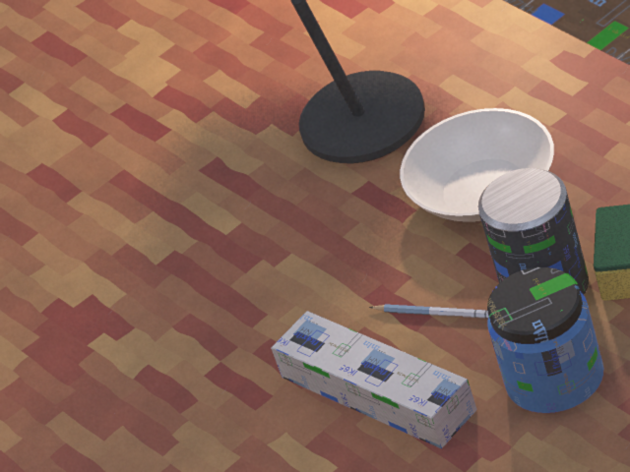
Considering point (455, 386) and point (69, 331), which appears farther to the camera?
point (69, 331)

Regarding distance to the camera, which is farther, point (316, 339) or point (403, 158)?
point (403, 158)

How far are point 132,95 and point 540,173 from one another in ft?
1.761

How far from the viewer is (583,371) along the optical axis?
238.9cm

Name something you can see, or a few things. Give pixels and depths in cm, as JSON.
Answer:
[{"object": "bowl", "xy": [472, 158], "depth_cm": 265.5}, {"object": "pencil", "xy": [432, 311], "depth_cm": 252.6}]

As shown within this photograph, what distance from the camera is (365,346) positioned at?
97.15 inches

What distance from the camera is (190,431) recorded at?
2501 millimetres

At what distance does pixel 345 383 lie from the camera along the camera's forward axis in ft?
8.039

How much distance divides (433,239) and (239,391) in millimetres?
225

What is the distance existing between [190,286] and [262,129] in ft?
0.674

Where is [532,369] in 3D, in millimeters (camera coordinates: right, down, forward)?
(173, 106, 2374)

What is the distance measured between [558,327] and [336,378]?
207mm

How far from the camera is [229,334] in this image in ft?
8.447

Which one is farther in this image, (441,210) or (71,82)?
(71,82)

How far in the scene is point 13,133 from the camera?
2852mm

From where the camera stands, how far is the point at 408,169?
262.6 centimetres

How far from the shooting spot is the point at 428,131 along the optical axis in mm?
2650

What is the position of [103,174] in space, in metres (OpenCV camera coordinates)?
(-0.197, -0.057, 2.774)
